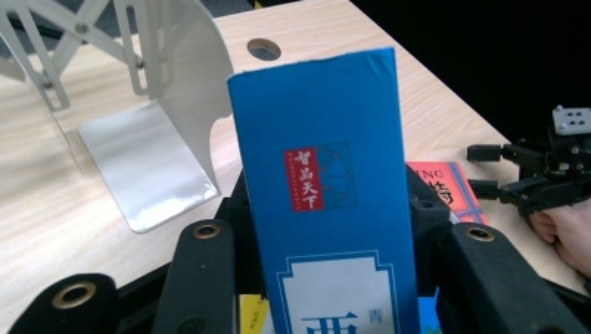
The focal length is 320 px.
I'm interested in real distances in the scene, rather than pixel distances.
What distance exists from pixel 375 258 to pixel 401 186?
0.056ft

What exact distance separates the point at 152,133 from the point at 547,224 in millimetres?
468

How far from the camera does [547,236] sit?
1.278 feet

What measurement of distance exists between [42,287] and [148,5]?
234mm

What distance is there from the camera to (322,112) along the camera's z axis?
6.4 centimetres

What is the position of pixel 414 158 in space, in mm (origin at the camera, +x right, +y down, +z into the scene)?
(158, -12, 422)

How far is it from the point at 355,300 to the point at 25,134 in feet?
1.168

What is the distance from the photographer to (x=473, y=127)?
0.493 m

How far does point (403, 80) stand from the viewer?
20.10 inches

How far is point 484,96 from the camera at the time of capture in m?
0.898

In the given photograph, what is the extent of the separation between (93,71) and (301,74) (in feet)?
1.267

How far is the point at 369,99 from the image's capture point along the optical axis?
62 mm

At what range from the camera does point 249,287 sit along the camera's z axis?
8.1 centimetres

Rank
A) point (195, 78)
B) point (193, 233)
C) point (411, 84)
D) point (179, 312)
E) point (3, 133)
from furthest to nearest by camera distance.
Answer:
point (411, 84), point (3, 133), point (195, 78), point (193, 233), point (179, 312)

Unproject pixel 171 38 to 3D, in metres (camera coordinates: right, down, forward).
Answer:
(-0.097, -0.101, 0.250)

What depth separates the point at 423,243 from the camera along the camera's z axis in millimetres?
78

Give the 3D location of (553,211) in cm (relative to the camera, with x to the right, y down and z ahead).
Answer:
(28.9, 5.0, 35.4)

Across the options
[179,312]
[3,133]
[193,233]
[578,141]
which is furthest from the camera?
[578,141]

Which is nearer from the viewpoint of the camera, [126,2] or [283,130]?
[283,130]

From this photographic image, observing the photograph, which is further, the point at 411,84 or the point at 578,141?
the point at 411,84

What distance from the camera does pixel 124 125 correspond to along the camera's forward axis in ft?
1.086

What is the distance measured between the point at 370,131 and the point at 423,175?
280 mm

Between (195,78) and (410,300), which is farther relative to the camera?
(195,78)
